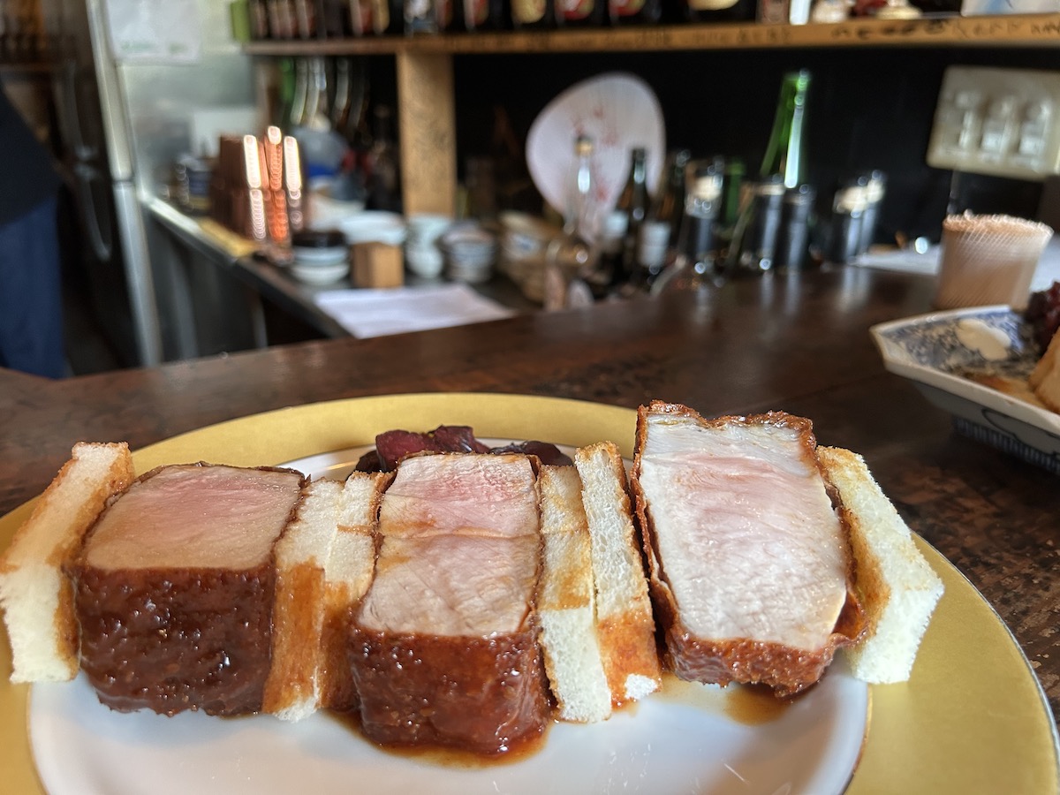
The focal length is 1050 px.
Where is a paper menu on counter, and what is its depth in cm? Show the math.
Position in the image: (407, 308)
Edges: (320, 308), (513, 311)
Span in the image = √((513 − 320)² + (311 − 308)²) = 193 px
Actual span ≈ 30.3 cm
Depth = focal length × actual span ÷ span in the image = 1050 × 30.3 ÷ 193 = 164.8 cm
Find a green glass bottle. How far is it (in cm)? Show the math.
Position in the image: (788, 132)
Edges: (784, 186), (798, 70)
Span in the image = √((798 − 784)² + (186 − 70)²) = 117 px
Actual span ≈ 16.8 cm
Depth = focal length × actual span ÷ span in the image = 1050 × 16.8 ÷ 117 = 150.8 cm
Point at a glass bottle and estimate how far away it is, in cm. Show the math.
Position in the image: (772, 181)
Edges: (744, 270), (804, 69)
Span in the image = √((804 − 744)² + (270 − 69)²) = 210 px
Actual span ≈ 29.7 cm
Depth = focal length × actual span ÷ span in the image = 1050 × 29.7 ÷ 210 = 148.5 cm
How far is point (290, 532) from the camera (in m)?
0.759
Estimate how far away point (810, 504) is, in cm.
78.6
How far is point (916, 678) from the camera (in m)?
0.735
